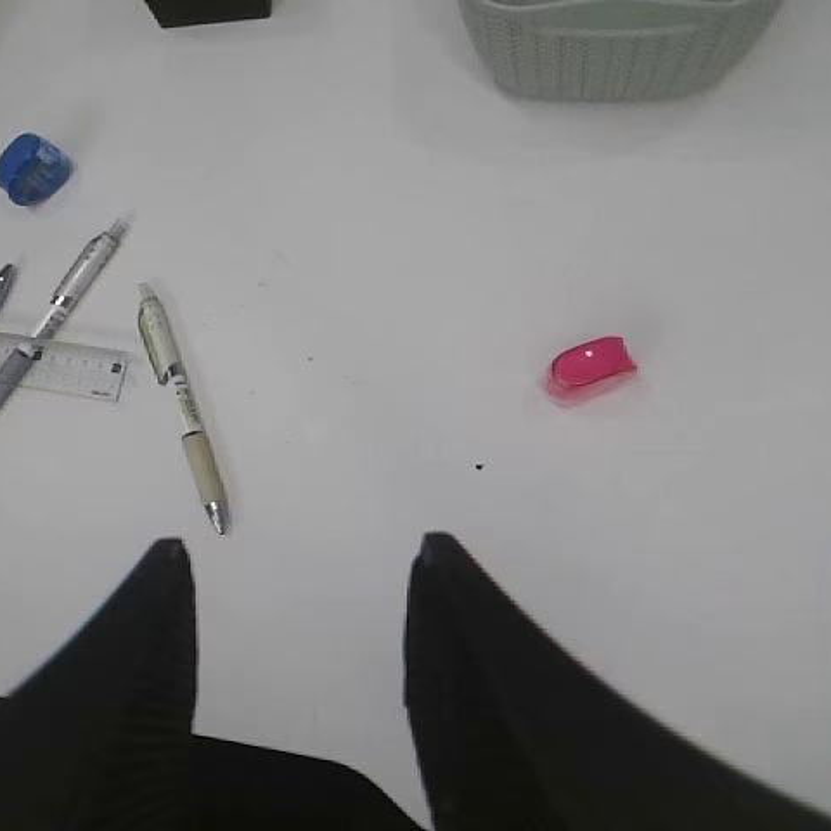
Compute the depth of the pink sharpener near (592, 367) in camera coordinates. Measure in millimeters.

378 millimeters

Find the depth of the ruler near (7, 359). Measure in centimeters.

48.6 centimeters

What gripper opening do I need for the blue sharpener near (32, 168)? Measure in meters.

0.039 meters

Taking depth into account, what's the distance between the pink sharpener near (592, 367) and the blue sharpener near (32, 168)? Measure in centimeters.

32.7 centimeters

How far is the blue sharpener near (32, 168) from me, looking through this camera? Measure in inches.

19.3 inches

